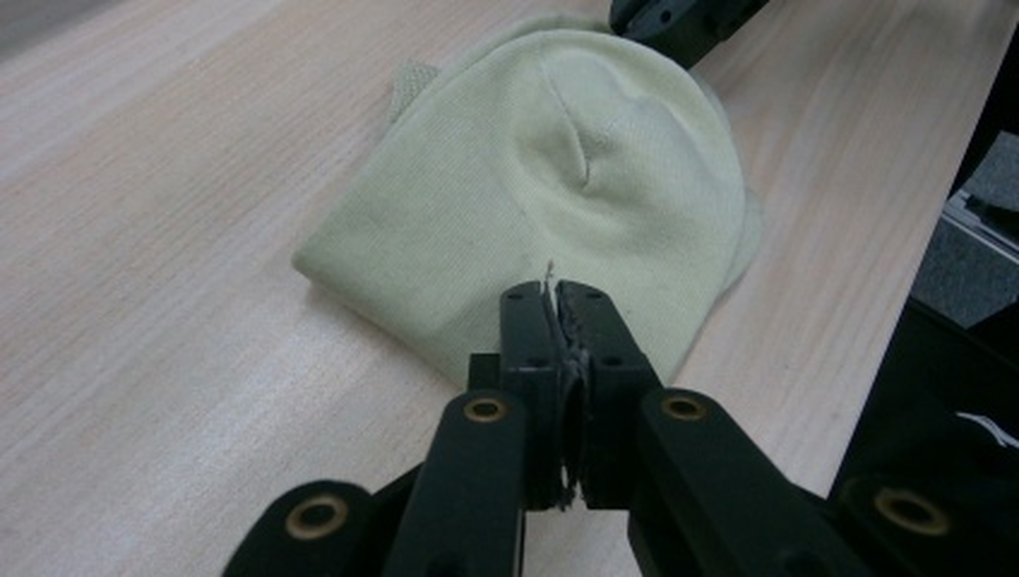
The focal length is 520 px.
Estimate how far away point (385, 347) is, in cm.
11.7
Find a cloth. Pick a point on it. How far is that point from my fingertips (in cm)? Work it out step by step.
Where the fingertips would meet: pixel (554, 323), depth ≈ 11.4 cm
Cloth: pixel (553, 162), depth ≈ 11.1 cm
Ahead = object depth - fingertip depth = 11.1 - 11.4 = -0.3 cm
Right of the fingertips ≈ 0.0 cm
Down from the fingertips ≈ -3.4 cm
Distance = √(ahead² + right² + down²) = √((-0.3)² + 0.0² + (-3.4)²) = 3.4 cm
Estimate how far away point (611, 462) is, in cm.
7.3
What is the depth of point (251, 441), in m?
0.10
